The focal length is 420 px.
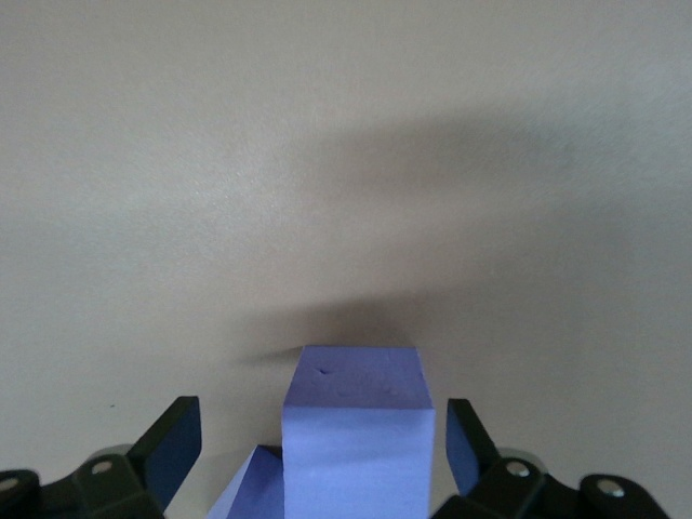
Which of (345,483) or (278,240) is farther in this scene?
(278,240)

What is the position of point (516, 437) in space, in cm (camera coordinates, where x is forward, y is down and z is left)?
(22.7, 9.4, -9.1)

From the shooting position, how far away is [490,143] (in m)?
0.196

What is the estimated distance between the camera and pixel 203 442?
0.771 feet

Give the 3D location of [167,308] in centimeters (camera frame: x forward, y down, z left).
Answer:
(21.9, 2.3, 9.6)

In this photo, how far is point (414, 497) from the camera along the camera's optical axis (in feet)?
0.546

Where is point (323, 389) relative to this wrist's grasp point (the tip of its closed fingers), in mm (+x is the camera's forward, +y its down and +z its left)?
(8, -11, 0)

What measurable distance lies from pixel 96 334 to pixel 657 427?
0.306 meters

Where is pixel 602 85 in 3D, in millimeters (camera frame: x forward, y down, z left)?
(189, -81, -115)

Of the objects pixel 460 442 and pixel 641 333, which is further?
pixel 641 333

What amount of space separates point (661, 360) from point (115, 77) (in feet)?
1.003

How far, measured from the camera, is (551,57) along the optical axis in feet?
0.615

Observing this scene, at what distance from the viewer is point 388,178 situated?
20.1 centimetres

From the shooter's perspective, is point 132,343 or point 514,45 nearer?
point 514,45

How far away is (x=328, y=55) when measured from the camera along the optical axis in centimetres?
19.1

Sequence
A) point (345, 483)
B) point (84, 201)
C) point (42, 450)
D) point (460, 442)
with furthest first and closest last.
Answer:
point (42, 450) > point (84, 201) > point (345, 483) > point (460, 442)

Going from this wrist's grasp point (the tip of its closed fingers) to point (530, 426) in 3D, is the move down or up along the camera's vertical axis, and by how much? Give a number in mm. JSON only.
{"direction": "down", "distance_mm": 26}

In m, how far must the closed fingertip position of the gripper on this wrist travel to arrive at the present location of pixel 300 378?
0.024

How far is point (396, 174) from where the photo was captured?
201mm

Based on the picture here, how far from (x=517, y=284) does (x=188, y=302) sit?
6.64 inches

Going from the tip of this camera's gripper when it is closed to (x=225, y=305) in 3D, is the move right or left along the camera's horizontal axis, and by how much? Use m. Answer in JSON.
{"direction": "left", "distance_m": 0.054}

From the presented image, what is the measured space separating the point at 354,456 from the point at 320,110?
15.2cm

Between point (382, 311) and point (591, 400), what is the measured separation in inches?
4.80

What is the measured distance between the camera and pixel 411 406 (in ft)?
0.528

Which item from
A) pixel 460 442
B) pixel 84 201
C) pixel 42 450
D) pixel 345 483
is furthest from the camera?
pixel 42 450

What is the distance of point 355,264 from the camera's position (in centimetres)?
21.1

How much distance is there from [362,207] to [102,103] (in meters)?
0.135
